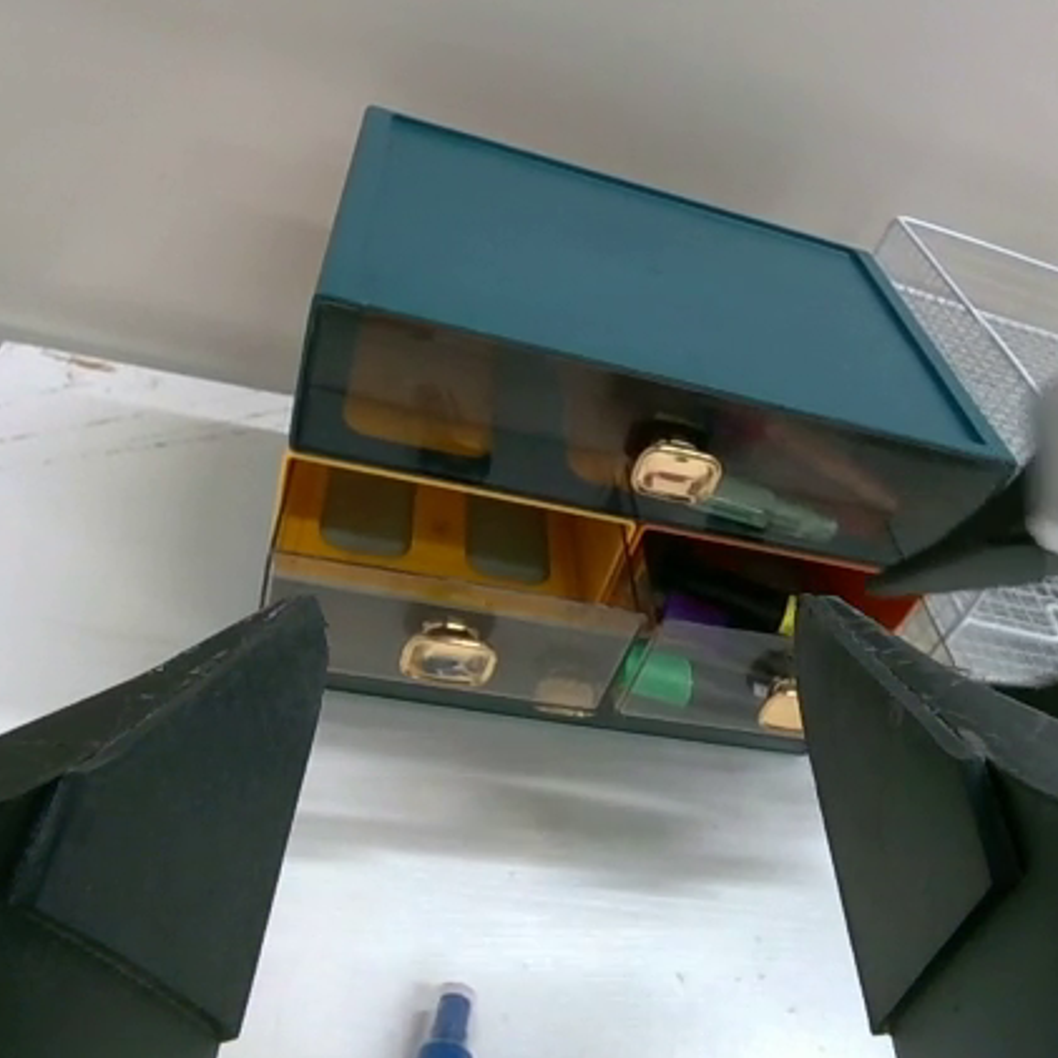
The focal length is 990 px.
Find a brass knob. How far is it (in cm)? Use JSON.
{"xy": [446, 652], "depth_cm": 40.4}
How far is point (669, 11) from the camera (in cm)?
60.5
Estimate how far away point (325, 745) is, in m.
0.499
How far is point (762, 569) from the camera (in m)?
0.542
